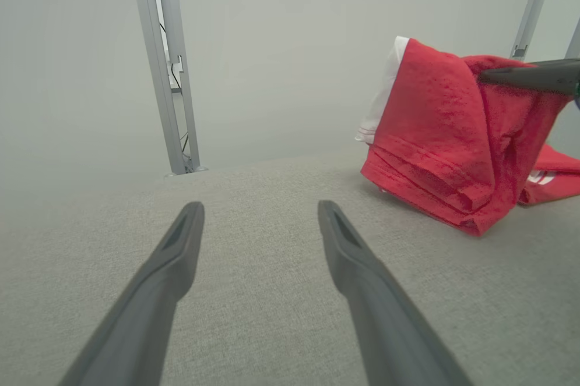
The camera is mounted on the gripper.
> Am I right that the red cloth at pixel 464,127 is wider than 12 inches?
no
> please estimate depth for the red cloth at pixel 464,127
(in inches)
10.1
